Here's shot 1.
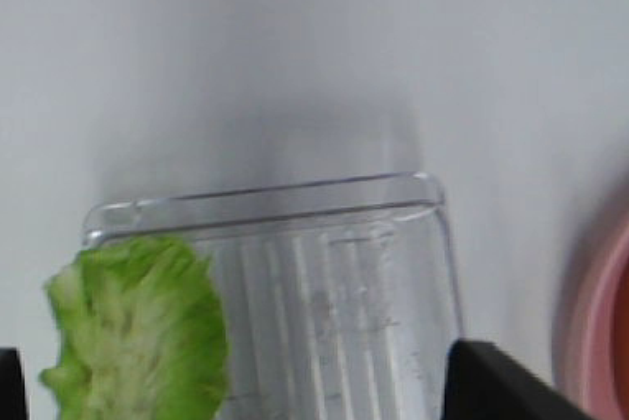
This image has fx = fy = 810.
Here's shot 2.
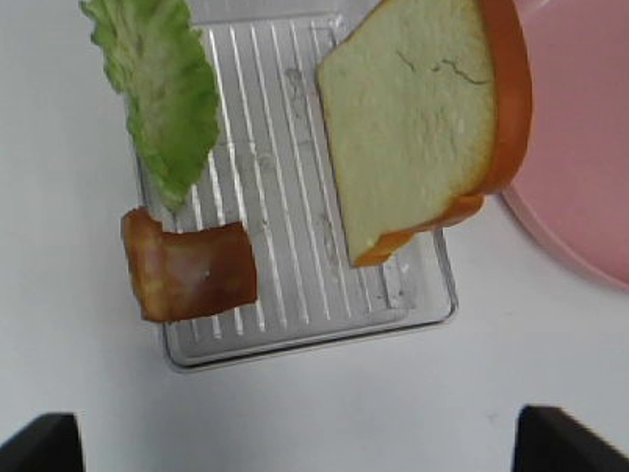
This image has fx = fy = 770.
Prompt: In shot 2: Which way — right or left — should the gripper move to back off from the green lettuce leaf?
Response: right

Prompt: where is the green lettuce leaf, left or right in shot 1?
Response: left

